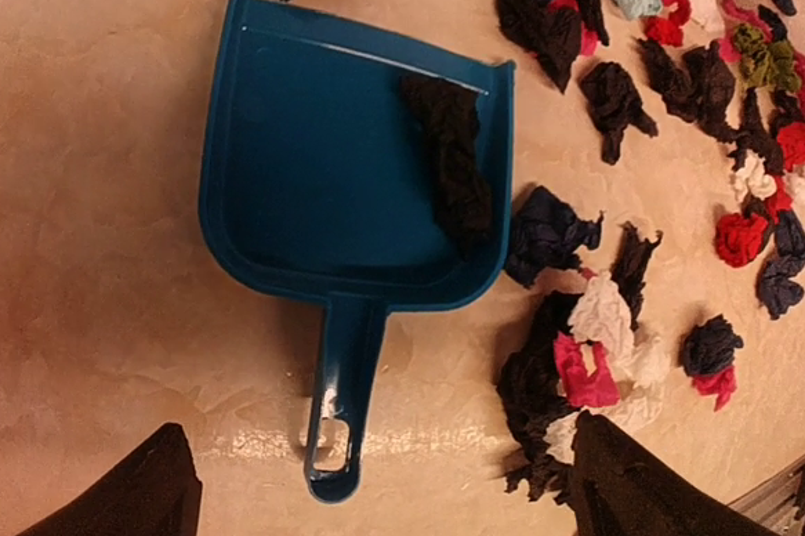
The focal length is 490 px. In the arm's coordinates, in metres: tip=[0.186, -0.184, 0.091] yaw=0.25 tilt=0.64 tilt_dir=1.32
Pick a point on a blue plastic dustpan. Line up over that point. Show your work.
Blue plastic dustpan: pixel (316, 191)
Spot straight below the gripper: (315, 379)
Error right in the picture: about 0.005 m
Error up in the picture: about 0.066 m
Picture right, in the arm's axes = (cos(yaw), sin(yaw)) = (cos(0.25), sin(0.25)) = (0.969, 0.247)
Picture up, in the arm's axes = (-sin(yaw), cos(yaw)) = (-0.247, 0.969)
Move = error right * picture right + error up * picture up = 0.005 * (0.969, 0.247) + 0.066 * (-0.247, 0.969) = (-0.011, 0.065) m
Target = tip + move = (0.186, -0.184) + (-0.011, 0.065) = (0.175, -0.119) m
Length of the move = sqrt((-0.011)^2 + 0.065^2) = 0.066 m
Lined up to begin with (within 0.02 m)? 0.066 >= 0.02, so no
